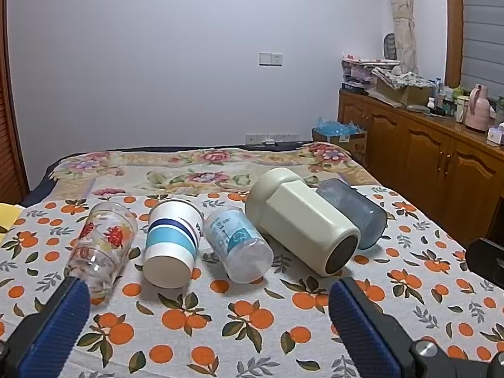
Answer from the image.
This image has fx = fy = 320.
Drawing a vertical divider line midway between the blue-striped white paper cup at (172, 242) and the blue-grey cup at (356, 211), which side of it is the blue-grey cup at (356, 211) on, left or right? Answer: Right
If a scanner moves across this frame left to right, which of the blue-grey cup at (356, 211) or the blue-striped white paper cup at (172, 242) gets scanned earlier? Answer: The blue-striped white paper cup
